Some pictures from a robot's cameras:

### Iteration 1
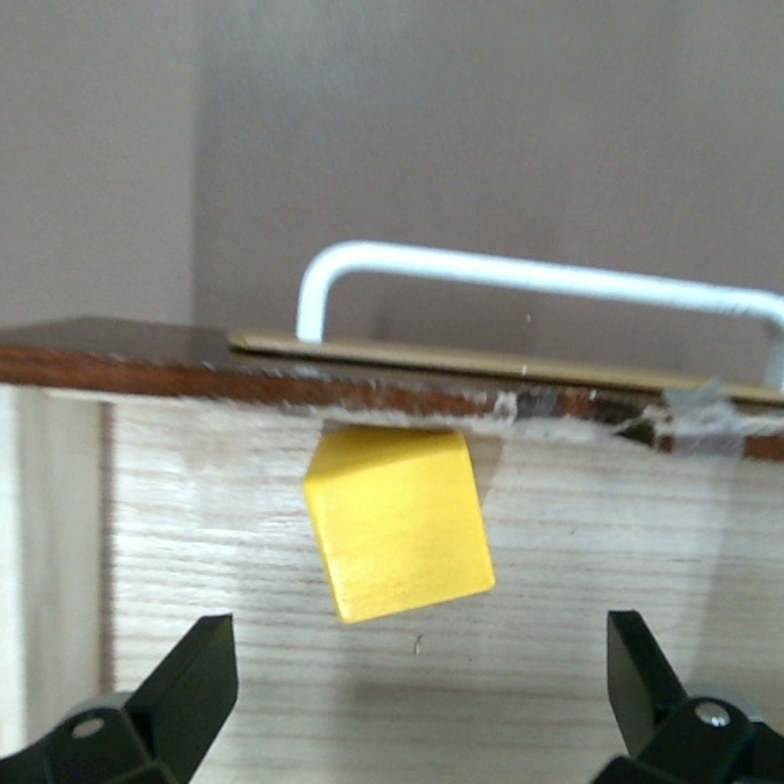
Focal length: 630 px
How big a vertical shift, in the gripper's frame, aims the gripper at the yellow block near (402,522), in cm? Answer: 2.0 cm up.
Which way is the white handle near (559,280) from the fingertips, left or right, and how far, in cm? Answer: 4.0 cm right.
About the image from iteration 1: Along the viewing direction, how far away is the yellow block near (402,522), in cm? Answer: 18.4 cm.

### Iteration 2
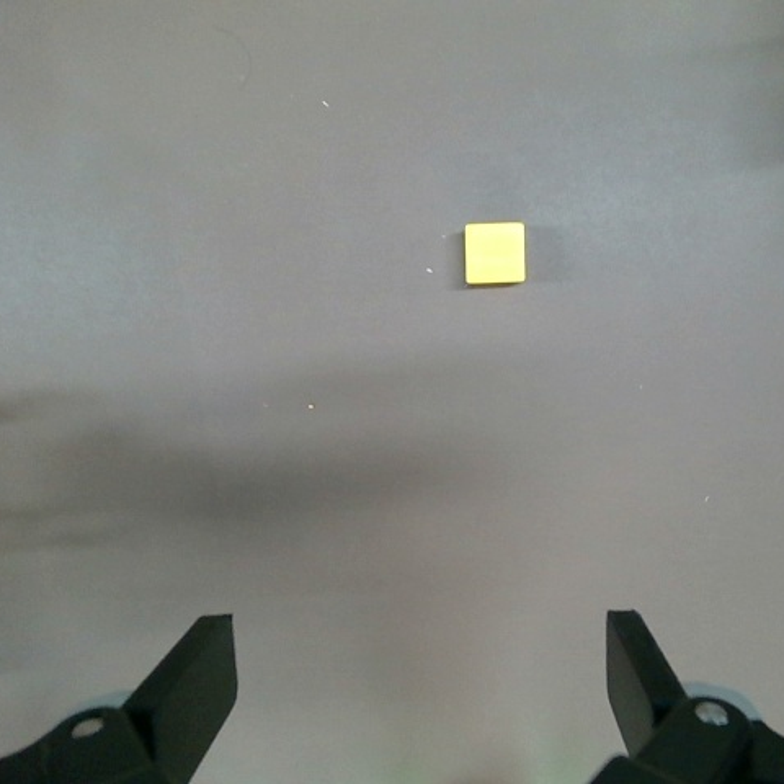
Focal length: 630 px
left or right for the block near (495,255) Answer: Right.
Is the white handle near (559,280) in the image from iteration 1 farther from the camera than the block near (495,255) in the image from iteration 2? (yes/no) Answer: No.
